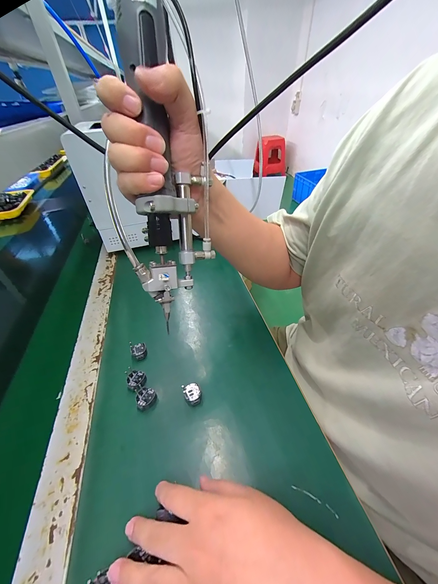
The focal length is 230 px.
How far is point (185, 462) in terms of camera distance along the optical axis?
0.277 metres

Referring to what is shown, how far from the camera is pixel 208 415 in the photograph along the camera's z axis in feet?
1.032

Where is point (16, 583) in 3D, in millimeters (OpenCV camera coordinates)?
(-187, 268, 214)

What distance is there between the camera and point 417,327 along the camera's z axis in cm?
20.4

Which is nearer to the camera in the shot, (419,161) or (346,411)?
(419,161)

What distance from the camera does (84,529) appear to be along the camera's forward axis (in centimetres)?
23.8

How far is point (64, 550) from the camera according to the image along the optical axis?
22.8cm

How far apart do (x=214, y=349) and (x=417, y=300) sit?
0.280 m

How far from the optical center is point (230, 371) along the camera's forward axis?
14.15 inches

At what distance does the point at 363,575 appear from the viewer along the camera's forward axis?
157 mm

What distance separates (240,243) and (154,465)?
0.970 feet

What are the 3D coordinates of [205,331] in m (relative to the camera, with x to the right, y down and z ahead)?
(-0.027, 0.072, 0.423)

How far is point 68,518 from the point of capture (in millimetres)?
244

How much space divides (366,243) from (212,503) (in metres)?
0.288

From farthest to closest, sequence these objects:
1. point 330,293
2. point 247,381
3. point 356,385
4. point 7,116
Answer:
1. point 7,116
2. point 247,381
3. point 330,293
4. point 356,385

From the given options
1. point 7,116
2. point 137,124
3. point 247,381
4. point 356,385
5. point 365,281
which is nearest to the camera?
point 137,124

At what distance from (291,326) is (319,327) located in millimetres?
237

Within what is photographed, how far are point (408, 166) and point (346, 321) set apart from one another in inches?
6.58

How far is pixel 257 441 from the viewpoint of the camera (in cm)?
29.3

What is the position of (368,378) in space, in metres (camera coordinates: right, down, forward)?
(0.167, 0.096, 0.259)

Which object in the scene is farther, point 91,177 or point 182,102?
point 91,177

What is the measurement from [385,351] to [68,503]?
1.242ft

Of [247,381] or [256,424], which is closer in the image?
[256,424]
